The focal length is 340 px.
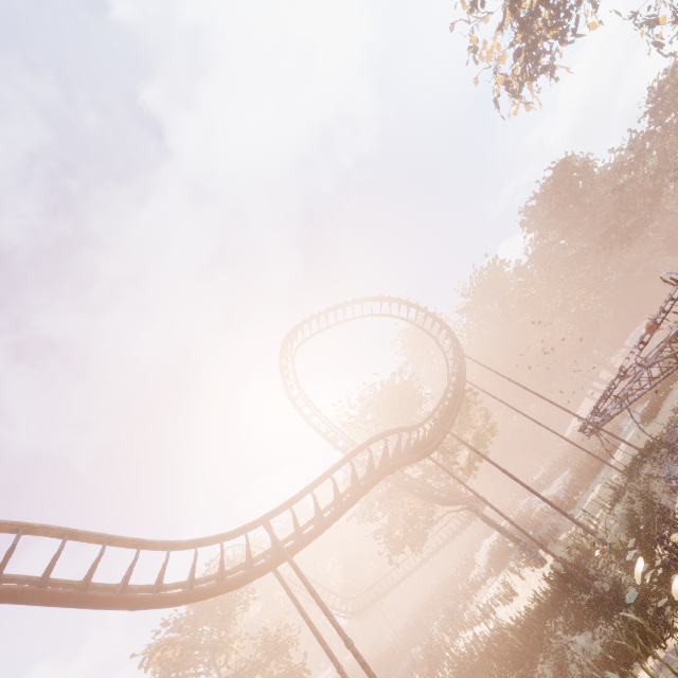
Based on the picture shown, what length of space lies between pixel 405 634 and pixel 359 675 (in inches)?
268

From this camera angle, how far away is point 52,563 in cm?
812

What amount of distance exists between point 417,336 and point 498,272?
24.0m

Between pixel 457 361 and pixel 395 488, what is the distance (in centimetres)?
1047

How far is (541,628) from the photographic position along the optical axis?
14875mm

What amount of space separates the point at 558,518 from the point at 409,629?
26654mm

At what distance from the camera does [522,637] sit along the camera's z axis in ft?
61.3

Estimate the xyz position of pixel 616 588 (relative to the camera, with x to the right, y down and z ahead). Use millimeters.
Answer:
(11428, 10292, 13984)

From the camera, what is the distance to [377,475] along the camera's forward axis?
13.4 metres

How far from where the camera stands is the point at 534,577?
2448cm

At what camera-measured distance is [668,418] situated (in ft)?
69.9

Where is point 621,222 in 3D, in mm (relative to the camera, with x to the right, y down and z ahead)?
(43801, -17997, 52594)

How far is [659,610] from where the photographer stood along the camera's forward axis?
34.8ft

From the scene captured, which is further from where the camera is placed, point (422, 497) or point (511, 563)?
point (511, 563)

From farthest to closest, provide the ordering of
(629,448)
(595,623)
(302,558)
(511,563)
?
(302,558) > (511,563) > (629,448) > (595,623)

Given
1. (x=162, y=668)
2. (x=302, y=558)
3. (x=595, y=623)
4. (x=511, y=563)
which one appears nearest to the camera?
(x=595, y=623)

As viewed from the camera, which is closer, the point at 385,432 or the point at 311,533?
the point at 311,533

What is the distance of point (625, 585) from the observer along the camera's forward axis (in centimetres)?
1391

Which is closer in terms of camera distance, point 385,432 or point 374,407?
point 385,432

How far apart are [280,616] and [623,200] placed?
84614 mm

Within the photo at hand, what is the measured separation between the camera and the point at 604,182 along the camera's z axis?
61.6 m

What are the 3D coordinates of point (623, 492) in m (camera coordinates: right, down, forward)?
(15.56, 8.38, 18.55)

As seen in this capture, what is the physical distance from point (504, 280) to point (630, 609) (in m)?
76.5
